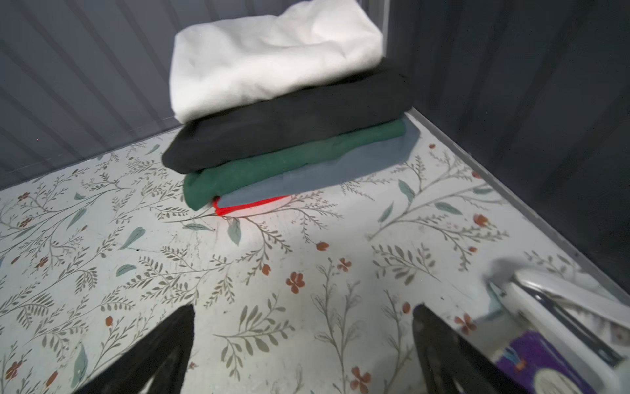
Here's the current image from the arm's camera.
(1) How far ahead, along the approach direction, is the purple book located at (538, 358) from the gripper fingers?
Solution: 0.9 cm
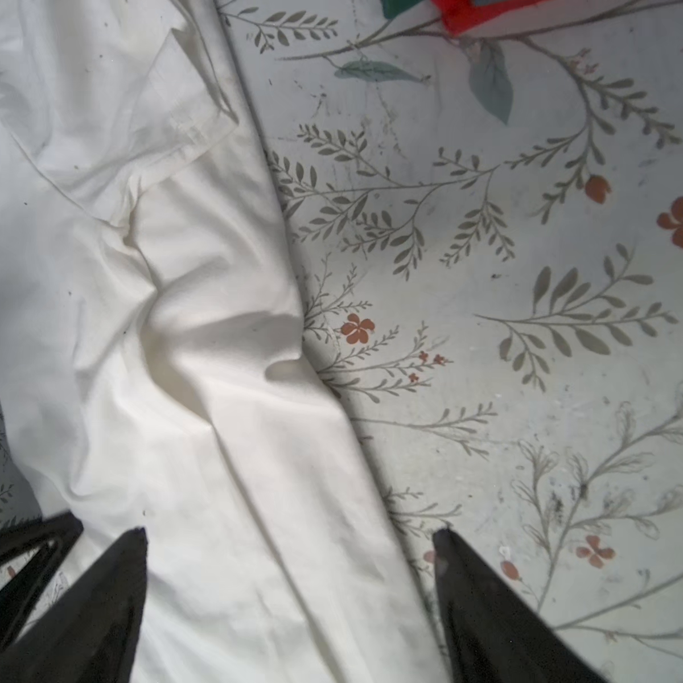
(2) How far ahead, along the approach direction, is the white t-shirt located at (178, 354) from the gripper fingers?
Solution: 11.0 cm
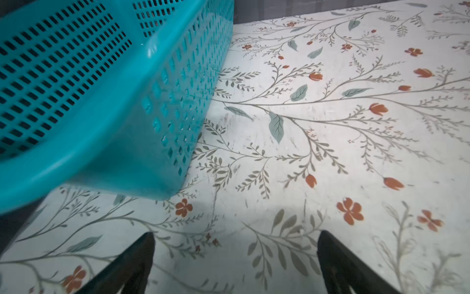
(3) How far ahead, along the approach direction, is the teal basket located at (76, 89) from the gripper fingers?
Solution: 18.2 cm
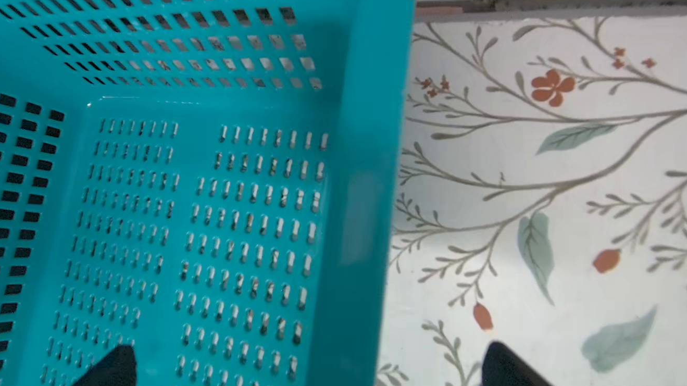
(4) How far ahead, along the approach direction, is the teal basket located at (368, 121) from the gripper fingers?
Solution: 0.8 cm
